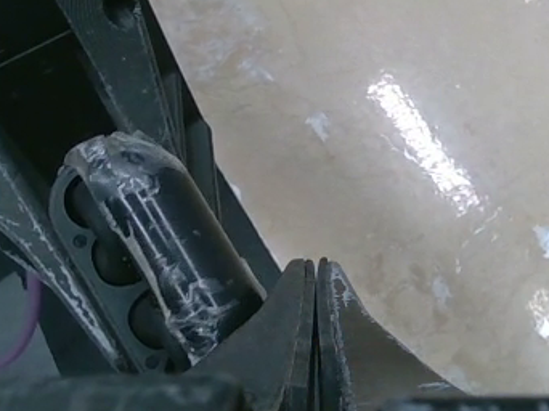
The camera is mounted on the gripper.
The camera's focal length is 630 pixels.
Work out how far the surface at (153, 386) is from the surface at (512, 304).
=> 341 millimetres
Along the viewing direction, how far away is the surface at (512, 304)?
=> 342 millimetres
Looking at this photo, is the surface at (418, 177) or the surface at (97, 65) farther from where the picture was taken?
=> The surface at (418, 177)
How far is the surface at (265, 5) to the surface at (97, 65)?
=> 309 millimetres
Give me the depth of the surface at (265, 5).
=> 443 millimetres
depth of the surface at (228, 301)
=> 126 millimetres
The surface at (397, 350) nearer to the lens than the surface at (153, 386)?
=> No
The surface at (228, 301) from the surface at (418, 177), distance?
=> 272 millimetres
